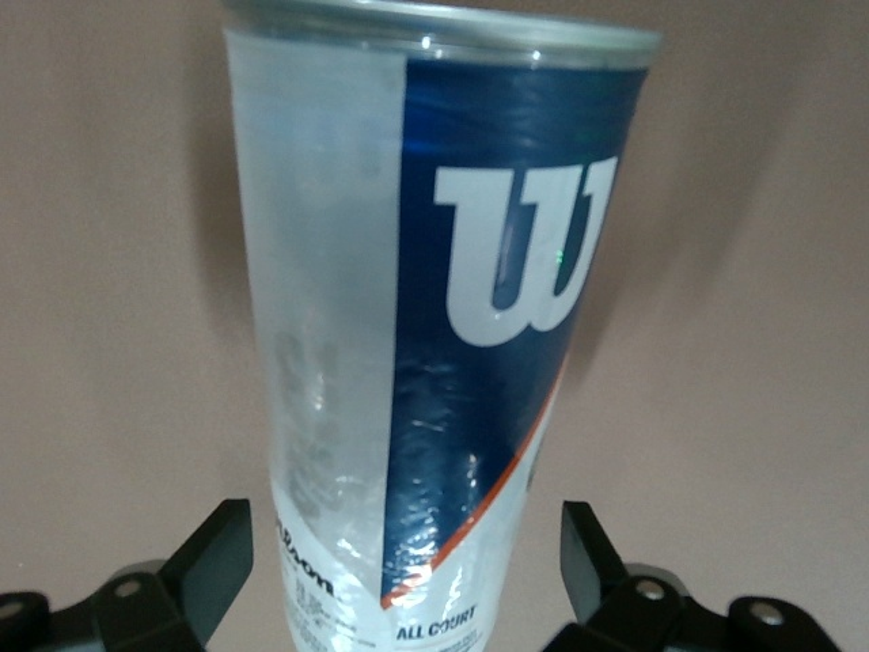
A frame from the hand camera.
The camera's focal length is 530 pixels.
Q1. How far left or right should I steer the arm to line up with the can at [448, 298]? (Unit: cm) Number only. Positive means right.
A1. 1.2

